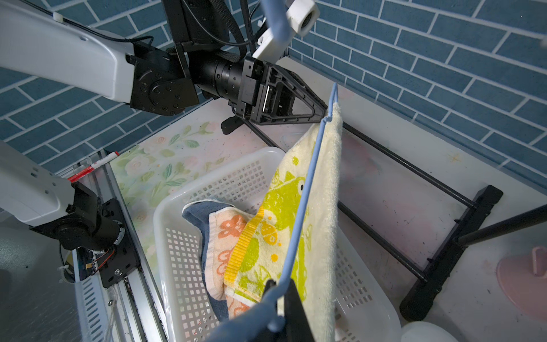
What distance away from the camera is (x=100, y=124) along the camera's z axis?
1.826ft

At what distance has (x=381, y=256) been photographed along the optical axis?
36.4 cm

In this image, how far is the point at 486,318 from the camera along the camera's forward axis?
0.992ft

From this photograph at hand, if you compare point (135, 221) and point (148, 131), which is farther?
point (148, 131)

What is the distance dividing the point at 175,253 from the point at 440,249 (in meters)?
0.48

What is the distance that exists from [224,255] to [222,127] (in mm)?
366

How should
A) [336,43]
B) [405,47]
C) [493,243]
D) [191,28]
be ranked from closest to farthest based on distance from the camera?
1. [191,28]
2. [493,243]
3. [405,47]
4. [336,43]

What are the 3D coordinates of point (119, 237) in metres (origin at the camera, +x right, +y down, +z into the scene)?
(-0.347, 0.123, 0.422)

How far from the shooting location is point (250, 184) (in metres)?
0.42

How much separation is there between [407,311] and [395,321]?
104mm

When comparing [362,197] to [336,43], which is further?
[336,43]

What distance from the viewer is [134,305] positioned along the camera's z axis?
0.37 meters

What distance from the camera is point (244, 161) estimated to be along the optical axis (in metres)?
0.38

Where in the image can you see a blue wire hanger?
[308, 183]

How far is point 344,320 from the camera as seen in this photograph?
0.31 metres

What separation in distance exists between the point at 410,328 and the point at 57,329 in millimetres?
608

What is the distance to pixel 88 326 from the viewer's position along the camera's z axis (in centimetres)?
35.8

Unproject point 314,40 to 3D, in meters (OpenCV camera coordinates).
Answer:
(0.133, -0.450, 0.673)
